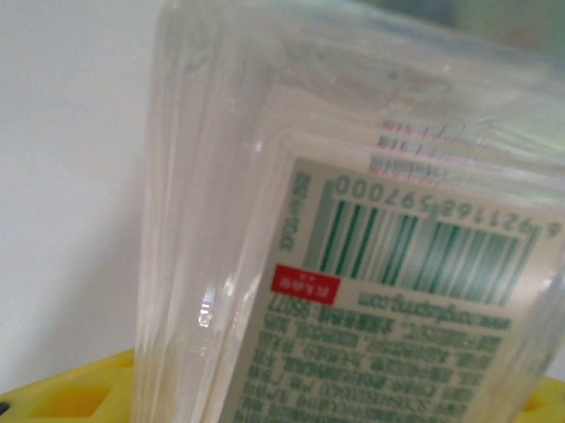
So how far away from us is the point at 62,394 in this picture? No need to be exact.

Maybe 0.07 metres.

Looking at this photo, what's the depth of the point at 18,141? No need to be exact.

About 0.27 metres.

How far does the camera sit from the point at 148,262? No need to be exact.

0.30 metres.

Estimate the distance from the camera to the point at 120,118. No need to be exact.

Somewhere near 0.31 metres.

